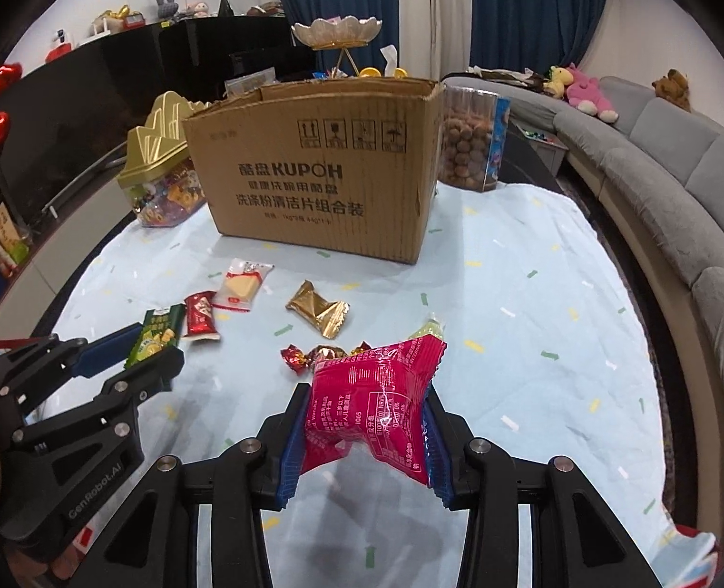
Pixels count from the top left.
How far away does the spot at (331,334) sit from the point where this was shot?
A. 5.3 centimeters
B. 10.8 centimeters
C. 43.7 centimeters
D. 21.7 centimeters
D
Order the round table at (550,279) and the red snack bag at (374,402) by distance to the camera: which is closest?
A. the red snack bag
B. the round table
A
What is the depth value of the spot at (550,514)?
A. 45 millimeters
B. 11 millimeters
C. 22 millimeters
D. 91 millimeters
A
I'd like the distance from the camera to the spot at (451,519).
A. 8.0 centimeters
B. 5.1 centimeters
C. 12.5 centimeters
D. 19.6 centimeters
C
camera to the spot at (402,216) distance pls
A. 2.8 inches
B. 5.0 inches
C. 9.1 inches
C
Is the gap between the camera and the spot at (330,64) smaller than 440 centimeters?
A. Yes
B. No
A
